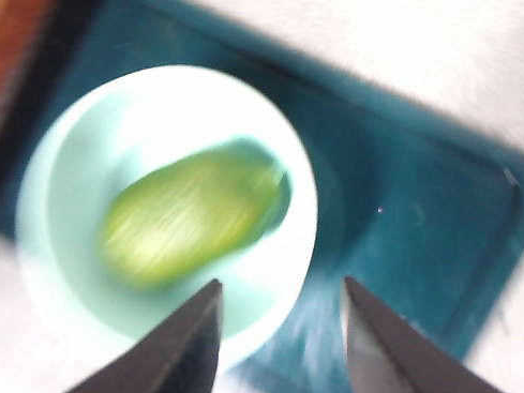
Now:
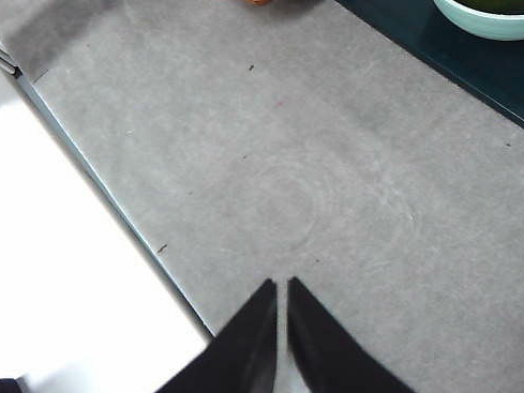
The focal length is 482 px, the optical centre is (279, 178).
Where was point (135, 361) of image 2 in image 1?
out of view
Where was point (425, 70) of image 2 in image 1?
hidden
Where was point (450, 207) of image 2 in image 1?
out of view
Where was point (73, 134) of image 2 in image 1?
out of view
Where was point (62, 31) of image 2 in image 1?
out of view
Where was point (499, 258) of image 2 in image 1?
out of view
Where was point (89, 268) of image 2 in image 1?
out of view
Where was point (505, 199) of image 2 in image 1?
out of view
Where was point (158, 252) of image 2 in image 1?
out of view
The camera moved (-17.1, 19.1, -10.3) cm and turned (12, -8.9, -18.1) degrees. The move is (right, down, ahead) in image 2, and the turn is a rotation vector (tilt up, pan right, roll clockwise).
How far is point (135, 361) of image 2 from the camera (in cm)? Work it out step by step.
Same point in image 1: out of view, so can't triangulate
Depth ≈ 33.2 cm
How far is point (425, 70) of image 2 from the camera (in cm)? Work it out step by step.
Same point in image 1: hidden, so can't triangulate
Depth ≈ 34.3 cm
